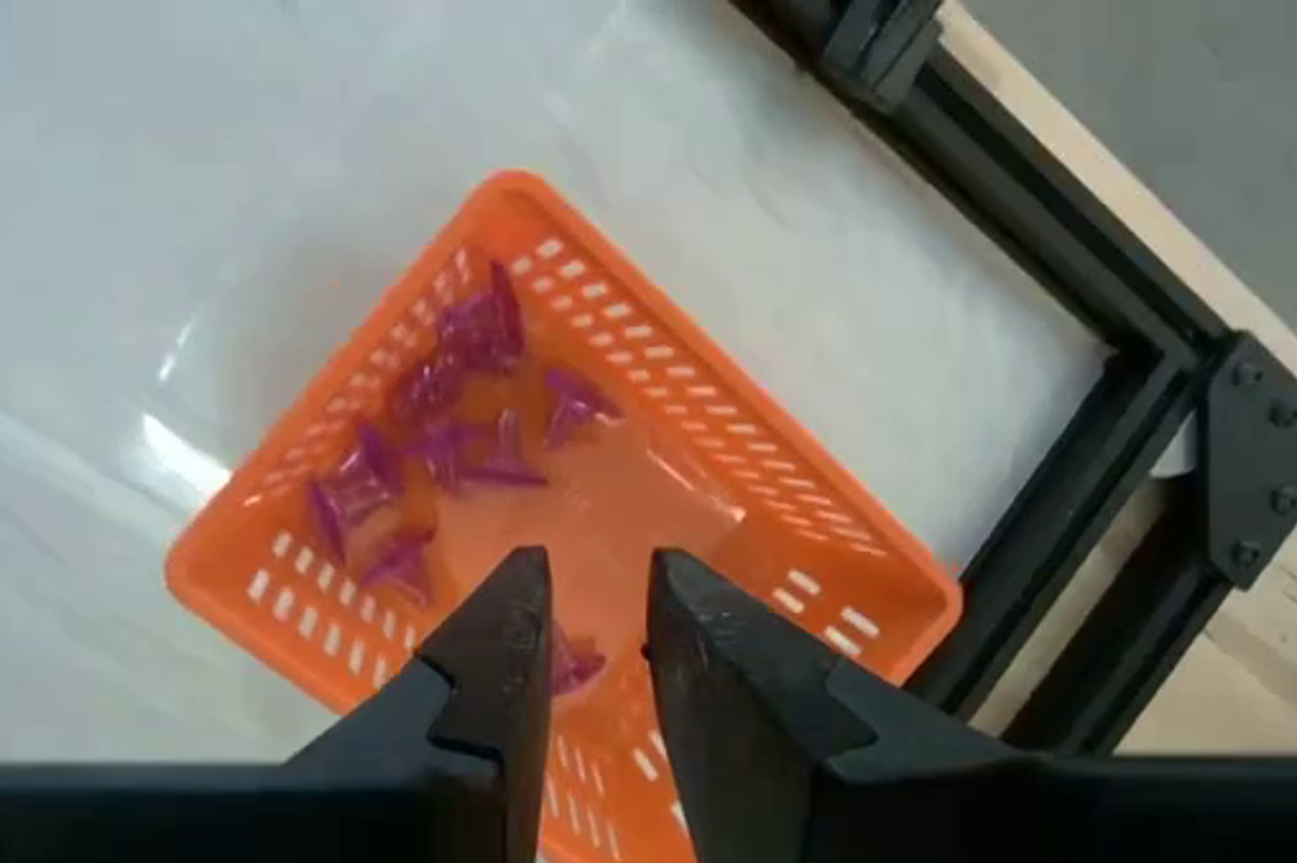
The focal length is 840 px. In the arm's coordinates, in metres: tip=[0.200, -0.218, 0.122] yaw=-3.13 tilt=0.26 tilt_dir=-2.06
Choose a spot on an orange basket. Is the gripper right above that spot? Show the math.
Orange basket: at (545, 514)
Going straight down, the gripper lands at: (517, 466)
Gap right in the picture: about 0.008 m
Gap up in the picture: about -0.014 m
Picture right, in the arm's axes = (cos(yaw), sin(yaw)) = (cos(-3.13), sin(-3.13)) = (-1.000, -0.012)
Picture up, in the arm's axes = (-sin(yaw), cos(yaw)) = (0.012, -1.000)
Move = gap right * picture right + gap up * picture up = 0.008 * (-1.000, -0.012) + (-0.014) * (0.012, -1.000) = (-0.008, 0.014) m
Target = tip + move = (0.200, -0.218) + (-0.008, 0.014) = (0.192, -0.204) m
Distance to move = sqrt((-0.008)^2 + 0.014^2) = 0.016 m
Lined up (within 0.02 m)? 0.016 < 0.02, so yes
